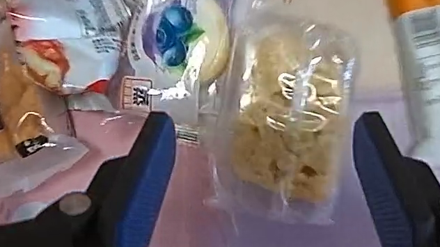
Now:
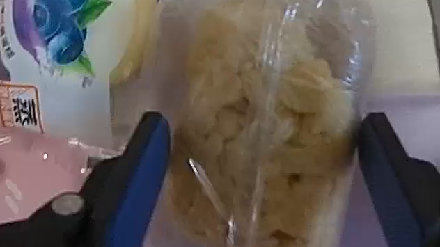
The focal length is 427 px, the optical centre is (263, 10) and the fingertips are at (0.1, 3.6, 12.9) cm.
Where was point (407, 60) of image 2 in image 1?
[382, 73]
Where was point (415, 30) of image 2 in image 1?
[386, 54]
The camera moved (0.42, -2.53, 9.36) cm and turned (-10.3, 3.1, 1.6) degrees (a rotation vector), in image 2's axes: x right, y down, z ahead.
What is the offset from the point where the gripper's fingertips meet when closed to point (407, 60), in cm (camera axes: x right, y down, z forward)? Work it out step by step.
Match in image 1: (382, 73)
Lens distortion: small
With the camera's turn undone = (382, 73) rotated by (10.3, -3.1, -1.6) degrees = (357, -7)
Shift in y = -7 − 60 = -67 px
Pixels from centre = -7 − 10 = -17 px
Depth = (focal length × move down − pixels from centre × move ahead) ÷ shift = (427 × (-2.53) − (-17) × 9.36) ÷ (-67) = (-1080.31 − (-159.12)) ÷ (-67) = -921.19 ÷ (-67) = 13.7 cm
Right of the camera ≈ 4.8 cm
Down from the camera ≈ 1.7 cm
From the fingertips = (right, down, depth) − fingertips = (4.8, 1.7, 13.7) − (0.1, 3.6, 12.9) = (4.7, -1.9, 0.8) cm
Between the fingers? maybe
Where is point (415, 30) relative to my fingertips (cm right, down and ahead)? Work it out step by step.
Match in image 1: (386, 54)
Lens distortion: small
With the camera's turn undone = (386, 54) rotated by (10.3, -3.1, -1.6) degrees = (361, -26)
Shift in y = -26 − 30 = -56 px
Pixels from centre = -26 − 10 = -36 px
Depth = (focal length × move down − pixels from centre × move ahead) ÷ shift = (427 × (-2.53) − (-36) × 9.36) ÷ (-56) = (-1080.31 − (-336.96)) ÷ (-56) = -743.35 ÷ (-56) = 13.3 cm
Right of the camera ≈ 5.0 cm
Down from the camera ≈ 0.6 cm
From the fingertips = (right, down, depth) − fingertips = (5.0, 0.6, 13.3) − (0.1, 3.6, 12.9) = (4.9, -3.0, 0.4) cm
Between the fingers? no
